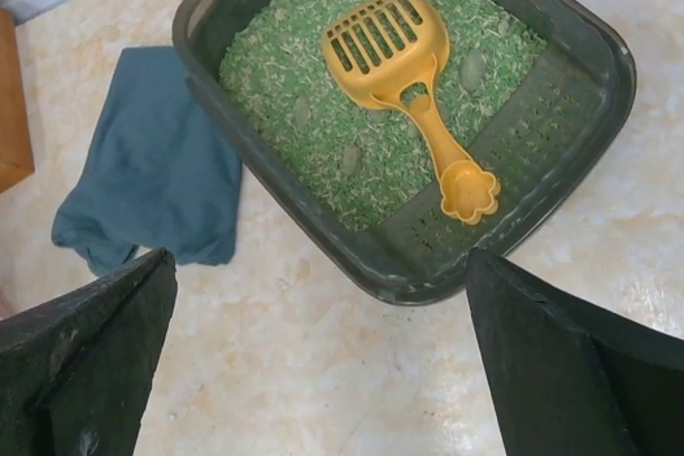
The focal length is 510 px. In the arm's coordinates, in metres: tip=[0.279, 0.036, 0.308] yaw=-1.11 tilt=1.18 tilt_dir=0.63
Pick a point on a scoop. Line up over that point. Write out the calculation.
Scoop: at (393, 46)
Spot straight below the gripper: (466, 304)
Gap right in the image ≈ -0.032 m
Gap up in the image ≈ 0.197 m
Image right, in the arm's axes = (cos(yaw), sin(yaw)) = (cos(-1.11), sin(-1.11)) = (0.445, -0.896)
Image up, in the arm's axes = (-sin(yaw), cos(yaw)) = (0.896, 0.445)
Move = gap right × image right + gap up × image up = -0.032 × (0.445, -0.896) + 0.197 × (0.896, 0.445) = (0.162, 0.116) m
New position = tip + move = (0.279, 0.036) + (0.162, 0.116) = (0.441, 0.152) m
Distance to move = √(0.162² + 0.116²) = 0.199 m
Lined up already (within 0.02 m)? 0.199 ≥ 0.02, so no
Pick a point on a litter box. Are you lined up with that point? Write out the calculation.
Litter box: at (278, 181)
Spot straight below the gripper: (466, 304)
Gap right in the image ≈ -0.126 m
Gap up in the image ≈ 0.093 m
Image right, in the arm's axes = (cos(yaw), sin(yaw)) = (cos(-1.11), sin(-1.11)) = (0.445, -0.896)
Image up, in the arm's axes = (-sin(yaw), cos(yaw)) = (0.896, 0.445)
Move = gap right × image right + gap up × image up = -0.126 × (0.445, -0.896) + 0.093 × (0.896, 0.445) = (0.027, 0.154) m
New position = tip + move = (0.279, 0.036) + (0.027, 0.154) = (0.306, 0.190) m
Distance to move = √(0.027² + 0.154²) = 0.156 m
Lined up (within 0.02 m)? 0.156 ≥ 0.02, so no
